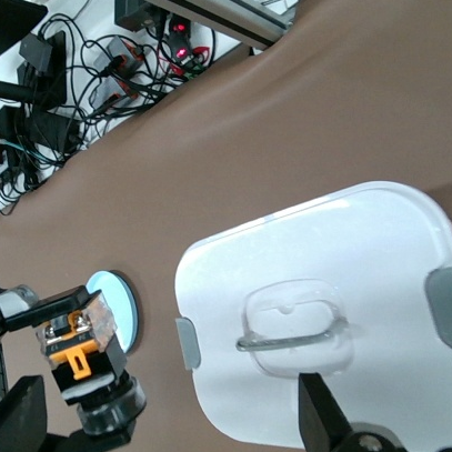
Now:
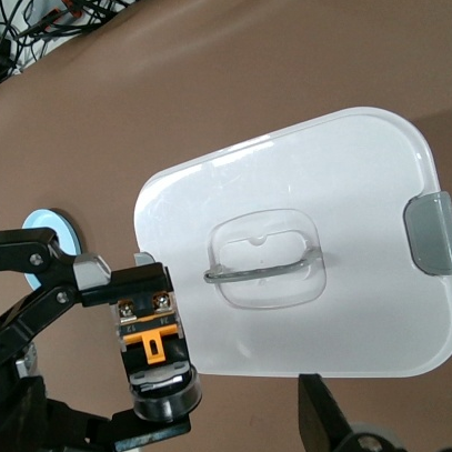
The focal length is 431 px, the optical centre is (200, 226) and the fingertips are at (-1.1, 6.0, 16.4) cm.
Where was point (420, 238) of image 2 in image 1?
[443, 311]
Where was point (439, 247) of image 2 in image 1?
out of view
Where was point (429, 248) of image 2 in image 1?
out of view
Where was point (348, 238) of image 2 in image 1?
[372, 309]
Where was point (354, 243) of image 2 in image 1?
[379, 315]
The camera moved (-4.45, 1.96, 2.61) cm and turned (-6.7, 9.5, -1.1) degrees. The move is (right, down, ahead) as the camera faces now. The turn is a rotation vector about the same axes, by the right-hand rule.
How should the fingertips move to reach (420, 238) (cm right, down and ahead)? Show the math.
In image 1: (443, 311)
Lens distortion: small
With the camera's turn undone = (443, 311) rotated by (6.7, -9.5, 1.1) degrees = (352, 259)
Shift in x = 352 − 420 = -68 px
Pixels from centre = 352 − 200 = 152 px
Depth = (focal length × move right − pixels from centre × move ahead) / shift = (431 × (-4.45) − 152 × 2.61) / (-68) = (-1917.95 − 396.72) / (-68) = -2314.67 / (-68) = 34.0 cm
Right of the camera ≈ 17.5 cm
Down from the camera ≈ 1.0 cm
Offset = (right, down, depth) − fingertips = (17.5, 1.0, 34.0) − (-1.1, 6.0, 16.4) = (18.6, -5.0, 17.6) cm
Between the fingers? no
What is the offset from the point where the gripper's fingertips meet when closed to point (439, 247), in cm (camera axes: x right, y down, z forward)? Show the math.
In image 1: out of view, so can't triangulate
Depth ≈ 33.6 cm
Right of the camera ≈ 18.8 cm
Down from the camera ≈ 1.6 cm
Offset = (right, down, depth) − fingertips = (18.8, 1.6, 33.6) − (-1.1, 6.0, 16.4) = (19.9, -4.4, 17.2) cm
Between the fingers? no
